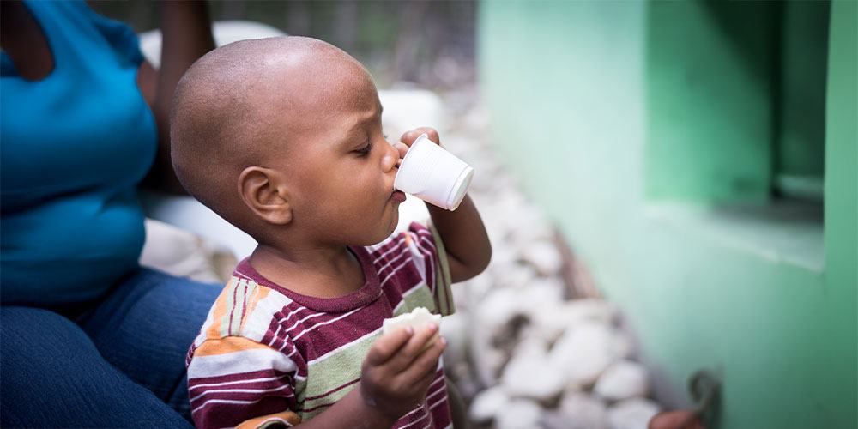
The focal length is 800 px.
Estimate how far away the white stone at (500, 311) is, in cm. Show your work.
Opposite edges: (478, 321), (522, 293)
Actual span: about 16.2 cm
Apparent span = sqrt((522 - 478)^2 + (321 - 293)^2) = 52 px
Depth = focal length * actual span / apparent span = 800 * 16.2 / 52 = 249.2 cm
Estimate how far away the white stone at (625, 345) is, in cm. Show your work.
Opposite edges: (621, 331), (621, 359)
Actual span: about 7.3 cm
Apparent span = 359 - 331 = 28 px
Depth = focal length * actual span / apparent span = 800 * 7.3 / 28 = 208.6 cm
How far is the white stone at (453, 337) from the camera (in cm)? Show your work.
Opposite edges: (453, 314), (453, 364)
Actual span: about 13.3 cm
Apparent span = 364 - 314 = 50 px
Depth = focal length * actual span / apparent span = 800 * 13.3 / 50 = 212.8 cm
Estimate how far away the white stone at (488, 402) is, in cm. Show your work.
Opposite edges: (501, 386), (472, 421)
Actual span: about 11.4 cm
Apparent span = sqrt((501 - 472)^2 + (421 - 386)^2) = 45 px
Depth = focal length * actual span / apparent span = 800 * 11.4 / 45 = 202.7 cm
